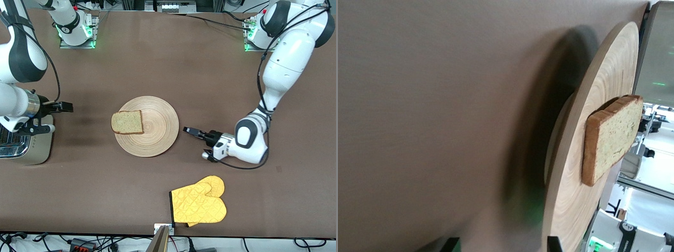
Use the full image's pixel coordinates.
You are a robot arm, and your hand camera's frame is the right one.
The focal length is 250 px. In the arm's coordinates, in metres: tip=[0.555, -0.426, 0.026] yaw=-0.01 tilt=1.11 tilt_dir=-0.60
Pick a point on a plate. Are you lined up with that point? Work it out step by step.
Plate: pixel (578, 198)
Spot straight below the gripper: (467, 229)
Offset right in the picture ≈ 0.152 m
Offset up in the picture ≈ -0.080 m (as if seen from straight overhead; perspective puts the point's pixel above the landing spot)
Picture right, in the arm's axes = (cos(yaw), sin(yaw)) = (cos(-0.01), sin(-0.01)) = (1.000, -0.010)
Picture up, in the arm's axes = (-sin(yaw), cos(yaw)) = (0.010, 1.000)
Move = offset right · picture right + offset up · picture up = 0.152 · (1.000, -0.010) + (-0.080) · (0.010, 1.000) = (0.151, -0.082) m
New position = tip + move = (0.555, -0.426) + (0.151, -0.082) = (0.706, -0.508) m
Distance to move = √(0.151² + (-0.082)²) = 0.172 m
Lined up (within 0.02 m)? 0.172 ≥ 0.02, so no
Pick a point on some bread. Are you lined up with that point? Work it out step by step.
Bread: pixel (610, 137)
Spot straight below the gripper: (467, 229)
Offset right in the picture ≈ 0.167 m
Offset up in the picture ≈ 0.008 m
Picture right, in the arm's axes = (cos(yaw), sin(yaw)) = (cos(-0.01), sin(-0.01)) = (1.000, -0.010)
Picture up, in the arm's axes = (-sin(yaw), cos(yaw)) = (0.010, 1.000)
Move = offset right · picture right + offset up · picture up = 0.167 · (1.000, -0.010) + 0.008 · (0.010, 1.000) = (0.167, 0.006) m
New position = tip + move = (0.555, -0.426) + (0.167, 0.006) = (0.722, -0.420) m
Distance to move = √(0.167² + 0.006²) = 0.167 m
Lined up (within 0.02 m)? 0.167 ≥ 0.02, so no
